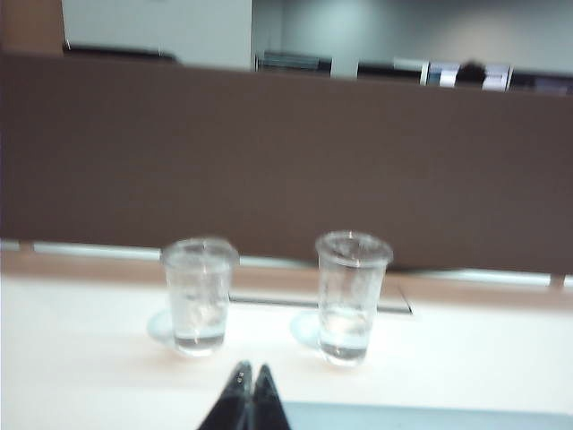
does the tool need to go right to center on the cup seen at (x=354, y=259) Yes.
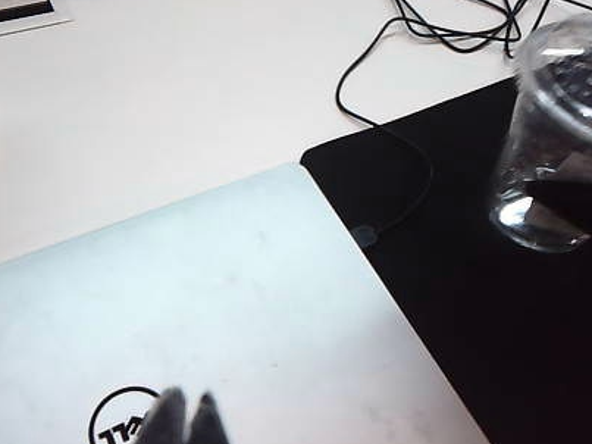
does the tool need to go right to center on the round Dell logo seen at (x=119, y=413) No.
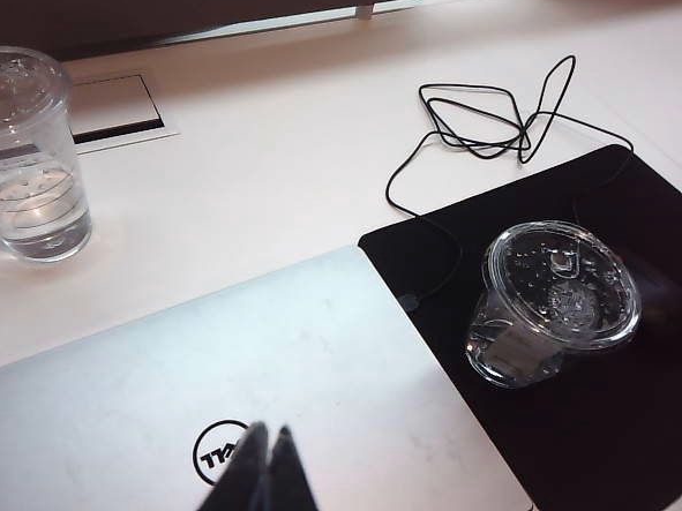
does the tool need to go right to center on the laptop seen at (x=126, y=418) No.
